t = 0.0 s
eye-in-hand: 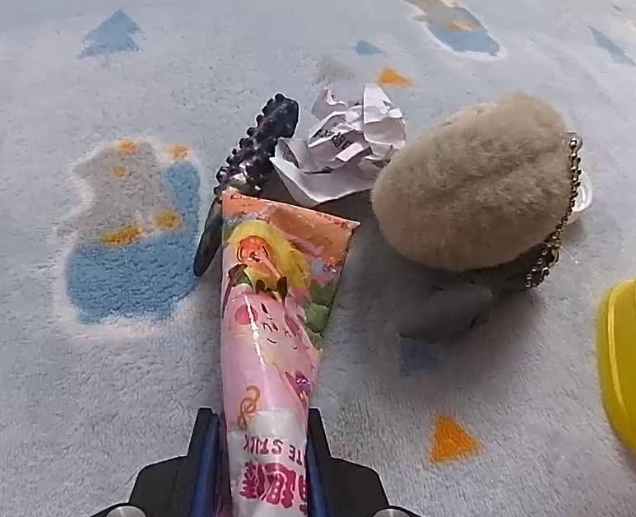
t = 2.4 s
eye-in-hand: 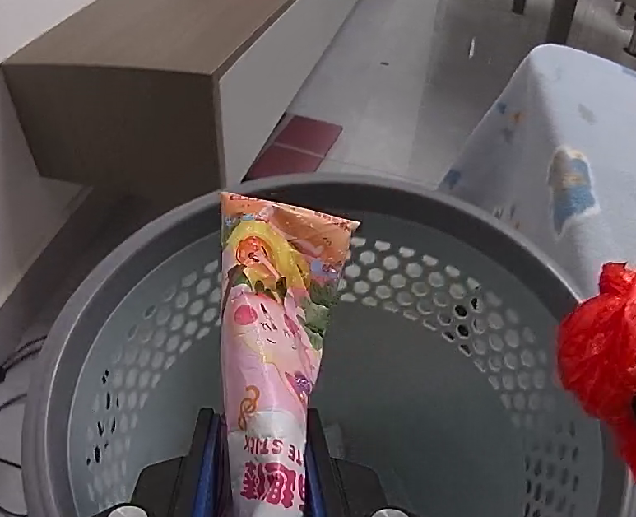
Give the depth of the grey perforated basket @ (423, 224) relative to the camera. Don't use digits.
eleven inches
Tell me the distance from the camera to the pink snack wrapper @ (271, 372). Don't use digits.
four inches
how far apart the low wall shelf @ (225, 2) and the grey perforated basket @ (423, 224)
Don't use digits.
twenty-three inches
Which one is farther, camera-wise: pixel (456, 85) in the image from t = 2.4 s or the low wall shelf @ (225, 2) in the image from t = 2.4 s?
pixel (456, 85) in the image from t = 2.4 s
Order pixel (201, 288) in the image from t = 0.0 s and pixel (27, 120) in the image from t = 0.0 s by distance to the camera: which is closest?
pixel (201, 288) in the image from t = 0.0 s
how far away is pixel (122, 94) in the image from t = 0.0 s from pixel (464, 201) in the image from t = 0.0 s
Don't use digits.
six inches
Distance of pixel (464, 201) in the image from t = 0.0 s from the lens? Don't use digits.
five inches
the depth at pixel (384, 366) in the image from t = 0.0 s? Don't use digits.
six inches
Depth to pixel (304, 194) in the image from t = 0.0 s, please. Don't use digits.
seven inches
